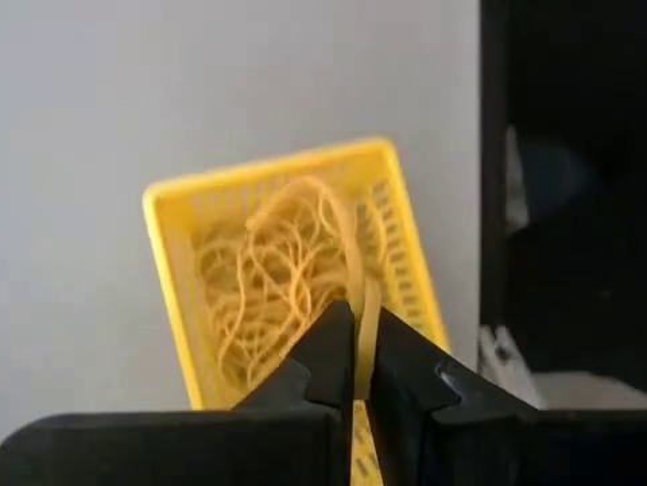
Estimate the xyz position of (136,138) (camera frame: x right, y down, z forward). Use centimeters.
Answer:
(-10.2, -5.7, 23.5)

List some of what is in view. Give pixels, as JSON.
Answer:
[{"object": "yellow band", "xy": [367, 336]}]

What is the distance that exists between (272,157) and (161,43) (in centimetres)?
8.8

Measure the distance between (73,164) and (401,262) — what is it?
17.9 cm

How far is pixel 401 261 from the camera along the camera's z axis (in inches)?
8.64

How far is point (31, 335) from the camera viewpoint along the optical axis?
217 millimetres

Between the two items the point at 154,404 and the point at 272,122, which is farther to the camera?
the point at 272,122

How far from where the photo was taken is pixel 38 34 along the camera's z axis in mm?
228

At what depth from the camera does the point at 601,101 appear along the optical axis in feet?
1.001

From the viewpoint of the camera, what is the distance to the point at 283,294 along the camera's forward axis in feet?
0.713

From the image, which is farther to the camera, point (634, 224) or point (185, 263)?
point (634, 224)

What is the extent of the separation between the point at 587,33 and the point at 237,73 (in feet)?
0.792

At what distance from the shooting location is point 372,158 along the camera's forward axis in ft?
0.683

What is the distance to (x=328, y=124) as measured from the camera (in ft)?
0.852

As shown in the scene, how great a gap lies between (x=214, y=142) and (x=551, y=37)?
0.778 ft

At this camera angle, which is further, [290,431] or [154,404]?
[154,404]

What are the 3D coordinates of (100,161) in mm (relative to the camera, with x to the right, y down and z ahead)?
(-119, -44, 230)

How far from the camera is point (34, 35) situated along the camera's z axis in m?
0.227
